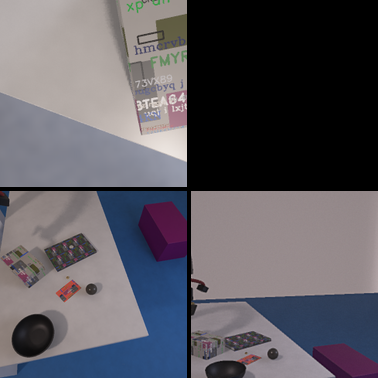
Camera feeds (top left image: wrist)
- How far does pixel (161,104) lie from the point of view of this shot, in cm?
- approximately 18.3 centimeters
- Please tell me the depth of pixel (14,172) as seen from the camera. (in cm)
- approximately 49.2 centimeters
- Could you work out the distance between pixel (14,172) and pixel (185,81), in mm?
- approximately 390 millimeters
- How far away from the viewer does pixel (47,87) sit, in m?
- approximately 0.247 meters
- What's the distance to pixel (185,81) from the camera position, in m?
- approximately 0.176 meters
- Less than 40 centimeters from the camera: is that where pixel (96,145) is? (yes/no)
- no
